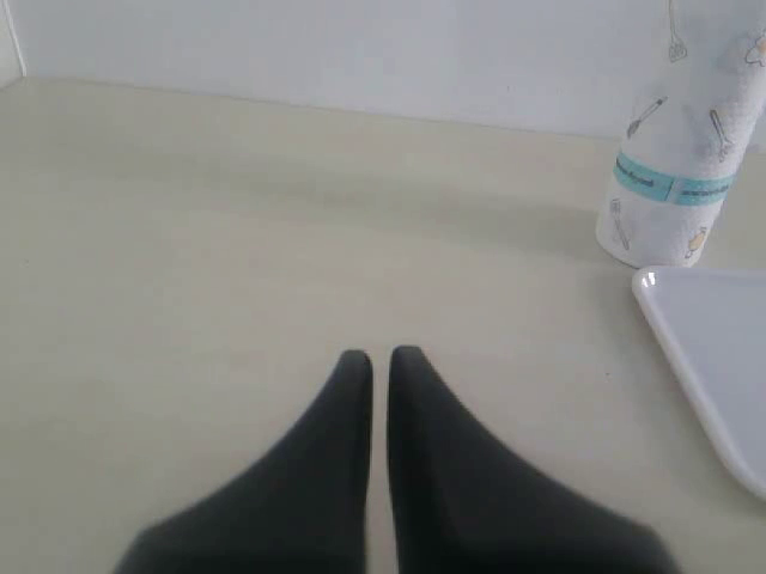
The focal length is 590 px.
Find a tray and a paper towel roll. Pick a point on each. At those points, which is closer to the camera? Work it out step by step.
Tray: at (717, 359), depth ≈ 35.5 cm
Paper towel roll: at (684, 168), depth ≈ 40.1 cm
Comparison: 35.5 < 40.1
Answer: tray
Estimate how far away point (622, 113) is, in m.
0.62
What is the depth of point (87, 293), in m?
0.37
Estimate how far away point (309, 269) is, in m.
0.40
